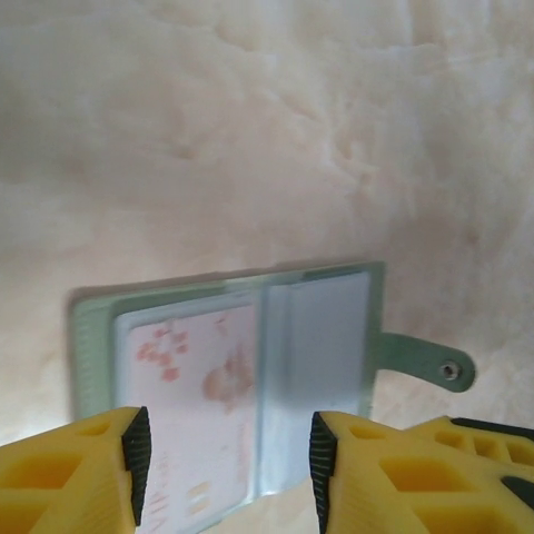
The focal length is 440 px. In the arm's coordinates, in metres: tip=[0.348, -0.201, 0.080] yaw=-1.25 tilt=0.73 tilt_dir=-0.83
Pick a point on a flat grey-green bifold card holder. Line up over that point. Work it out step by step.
Flat grey-green bifold card holder: at (88, 346)
Going straight down, the gripper lands at: (104, 347)
Error right in the picture: about -0.005 m
Error up in the picture: about 0.002 m
Picture right, in the arm's axes = (cos(yaw), sin(yaw)) = (cos(-1.25), sin(-1.25)) = (0.315, -0.949)
Picture up, in the arm's axes = (-sin(yaw), cos(yaw)) = (0.949, 0.315)
Move = error right * picture right + error up * picture up = -0.005 * (0.315, -0.949) + 0.002 * (0.949, 0.315) = (0.000, 0.005) m
Target = tip + move = (0.348, -0.201) + (0.000, 0.005) = (0.348, -0.196) m
Distance to move = sqrt(0.000^2 + 0.005^2) = 0.005 m
Lined up before moving (within 0.02 m)? 0.005 < 0.02, so yes
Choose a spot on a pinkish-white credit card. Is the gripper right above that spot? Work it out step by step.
Pinkish-white credit card: at (191, 389)
Going straight down, the gripper lands at: (104, 347)
Error right in the picture: about 0.033 m
Error up in the picture: about -0.024 m
Picture right, in the arm's axes = (cos(yaw), sin(yaw)) = (cos(-1.25), sin(-1.25)) = (0.315, -0.949)
Picture up, in the arm's axes = (-sin(yaw), cos(yaw)) = (0.949, 0.315)
Move = error right * picture right + error up * picture up = 0.033 * (0.315, -0.949) + (-0.024) * (0.949, 0.315) = (-0.012, -0.039) m
Target = tip + move = (0.348, -0.201) + (-0.012, -0.039) = (0.336, -0.240) m
Distance to move = sqrt((-0.012)^2 + (-0.039)^2) = 0.041 m
Lined up (within 0.02 m)? 0.041 >= 0.02, so no
